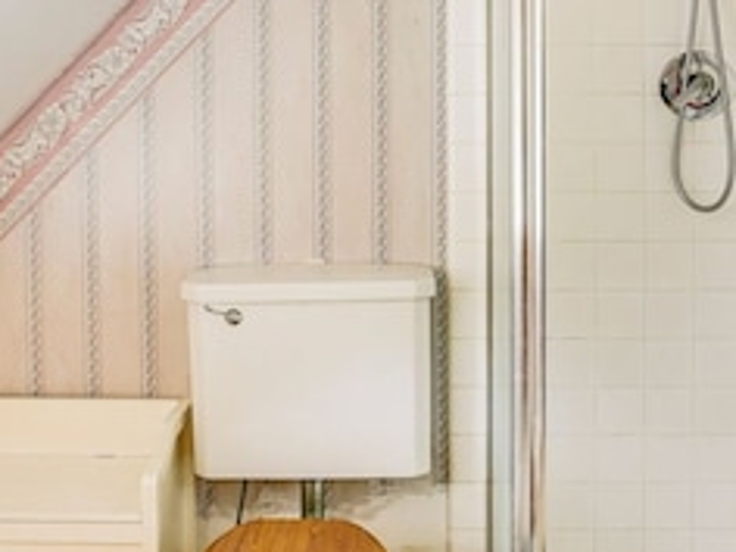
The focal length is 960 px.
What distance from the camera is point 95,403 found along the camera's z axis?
7.33 ft

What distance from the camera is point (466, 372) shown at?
2.24 meters

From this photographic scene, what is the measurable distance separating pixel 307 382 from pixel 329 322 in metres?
0.13

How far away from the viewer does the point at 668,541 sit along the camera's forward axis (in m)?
2.22

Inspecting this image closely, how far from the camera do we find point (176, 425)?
2.08m

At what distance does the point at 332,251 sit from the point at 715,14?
3.28ft

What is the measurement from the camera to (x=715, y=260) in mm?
2124

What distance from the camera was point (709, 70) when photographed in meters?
2.05

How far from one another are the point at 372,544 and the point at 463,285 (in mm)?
640

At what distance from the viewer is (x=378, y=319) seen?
6.63 feet

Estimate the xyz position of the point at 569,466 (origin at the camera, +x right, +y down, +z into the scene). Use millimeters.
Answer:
(450, 416, 2202)

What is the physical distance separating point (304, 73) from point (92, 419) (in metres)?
0.92

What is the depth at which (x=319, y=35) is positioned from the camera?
216cm

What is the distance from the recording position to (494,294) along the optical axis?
2150 millimetres

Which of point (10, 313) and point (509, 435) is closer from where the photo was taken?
point (509, 435)

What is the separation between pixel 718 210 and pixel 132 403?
1375mm

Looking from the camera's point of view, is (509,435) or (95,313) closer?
(509,435)

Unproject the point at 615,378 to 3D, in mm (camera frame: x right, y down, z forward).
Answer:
(554, 222, 2176)

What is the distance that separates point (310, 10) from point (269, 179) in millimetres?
396

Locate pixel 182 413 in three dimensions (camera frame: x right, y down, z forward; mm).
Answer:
(-399, 289, 2142)
